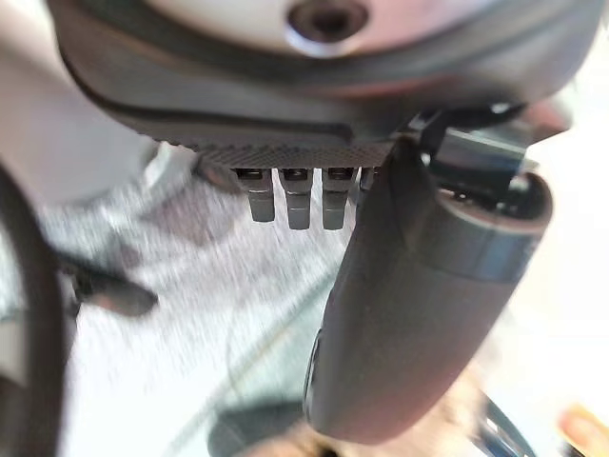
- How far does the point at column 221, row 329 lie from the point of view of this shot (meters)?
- 0.595 m
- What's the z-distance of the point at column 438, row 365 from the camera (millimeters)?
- 68 mm
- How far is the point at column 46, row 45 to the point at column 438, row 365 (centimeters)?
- 22.1 cm
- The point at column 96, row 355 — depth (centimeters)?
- 53.8 cm
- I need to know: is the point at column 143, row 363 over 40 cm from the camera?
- yes
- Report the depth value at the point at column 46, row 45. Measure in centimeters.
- 14.0 cm
